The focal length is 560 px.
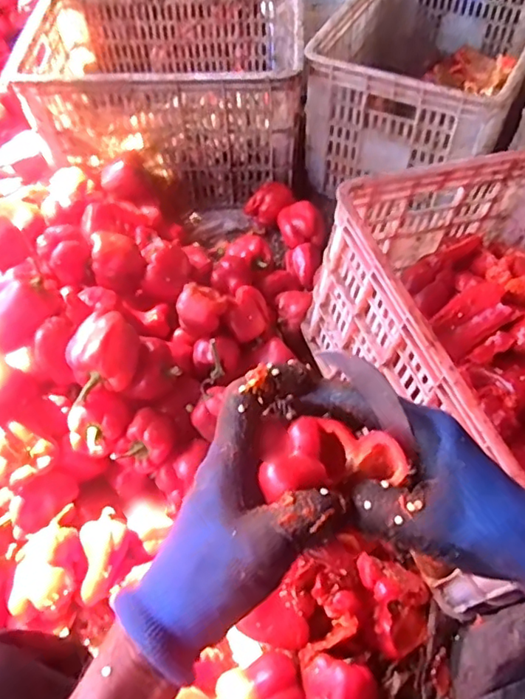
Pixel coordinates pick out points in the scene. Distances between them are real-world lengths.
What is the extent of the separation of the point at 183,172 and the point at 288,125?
0.24 metres

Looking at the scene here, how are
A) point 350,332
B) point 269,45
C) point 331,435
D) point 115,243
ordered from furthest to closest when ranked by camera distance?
point 269,45 → point 115,243 → point 350,332 → point 331,435

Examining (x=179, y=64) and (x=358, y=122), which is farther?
(x=179, y=64)

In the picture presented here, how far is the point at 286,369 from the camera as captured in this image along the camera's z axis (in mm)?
335

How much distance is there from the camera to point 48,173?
1.14 meters

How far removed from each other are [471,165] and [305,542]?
68.1cm

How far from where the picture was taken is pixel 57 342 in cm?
74.5

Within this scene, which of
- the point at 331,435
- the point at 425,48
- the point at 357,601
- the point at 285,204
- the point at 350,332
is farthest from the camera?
the point at 425,48

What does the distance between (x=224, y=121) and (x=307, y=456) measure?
902 mm

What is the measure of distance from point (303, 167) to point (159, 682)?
1.07m

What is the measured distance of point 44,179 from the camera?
114.7cm

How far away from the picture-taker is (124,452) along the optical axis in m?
0.72

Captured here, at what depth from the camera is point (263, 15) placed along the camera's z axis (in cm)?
123.7

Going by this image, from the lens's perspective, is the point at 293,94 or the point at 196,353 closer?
the point at 196,353

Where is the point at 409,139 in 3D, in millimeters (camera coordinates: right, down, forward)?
(269, -385, 1033)

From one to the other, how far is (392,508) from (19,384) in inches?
22.69

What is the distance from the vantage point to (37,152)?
111.0cm

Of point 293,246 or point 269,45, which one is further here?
point 269,45

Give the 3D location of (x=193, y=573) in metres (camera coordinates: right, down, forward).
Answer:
(-0.034, 0.112, 0.274)

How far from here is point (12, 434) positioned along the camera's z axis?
693 mm

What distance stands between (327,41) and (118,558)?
97.8cm

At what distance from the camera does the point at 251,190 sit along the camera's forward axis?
1.19m

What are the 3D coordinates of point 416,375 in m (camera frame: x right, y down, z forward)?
(0.178, 0.030, 0.646)
